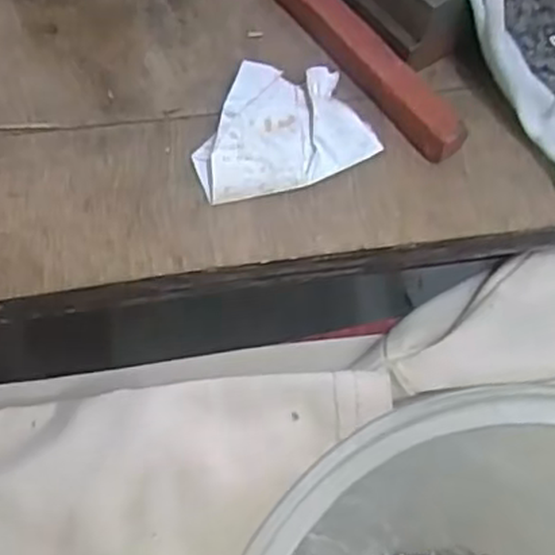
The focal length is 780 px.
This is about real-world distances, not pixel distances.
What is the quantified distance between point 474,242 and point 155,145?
0.322 feet

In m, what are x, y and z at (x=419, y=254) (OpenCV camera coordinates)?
(0.041, -0.007, 0.231)

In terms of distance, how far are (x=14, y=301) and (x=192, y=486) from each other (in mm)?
69

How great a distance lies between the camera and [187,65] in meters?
0.244

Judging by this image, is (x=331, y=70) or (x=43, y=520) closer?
(x=43, y=520)

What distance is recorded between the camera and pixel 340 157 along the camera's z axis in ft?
0.763

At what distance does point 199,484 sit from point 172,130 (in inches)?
4.04

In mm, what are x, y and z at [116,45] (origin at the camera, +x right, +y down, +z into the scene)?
(-52, -75, 246)

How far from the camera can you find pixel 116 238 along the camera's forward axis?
0.216m

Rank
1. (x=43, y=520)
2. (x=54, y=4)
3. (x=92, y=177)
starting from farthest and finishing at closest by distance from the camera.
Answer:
(x=54, y=4) → (x=92, y=177) → (x=43, y=520)

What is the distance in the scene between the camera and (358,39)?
9.49 inches

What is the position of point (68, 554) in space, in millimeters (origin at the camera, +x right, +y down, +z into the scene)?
(-54, 71, 199)

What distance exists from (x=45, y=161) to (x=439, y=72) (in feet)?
0.422

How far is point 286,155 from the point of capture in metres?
0.226

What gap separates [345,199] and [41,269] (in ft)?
0.292

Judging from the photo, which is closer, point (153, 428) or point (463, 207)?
point (153, 428)

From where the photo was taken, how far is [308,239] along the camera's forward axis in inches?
8.75

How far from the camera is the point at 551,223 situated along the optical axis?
0.765ft

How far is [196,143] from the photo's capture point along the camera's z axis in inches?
9.09

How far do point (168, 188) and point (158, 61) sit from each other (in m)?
0.047

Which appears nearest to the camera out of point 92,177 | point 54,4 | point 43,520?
point 43,520

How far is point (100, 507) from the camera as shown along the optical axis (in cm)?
20.3
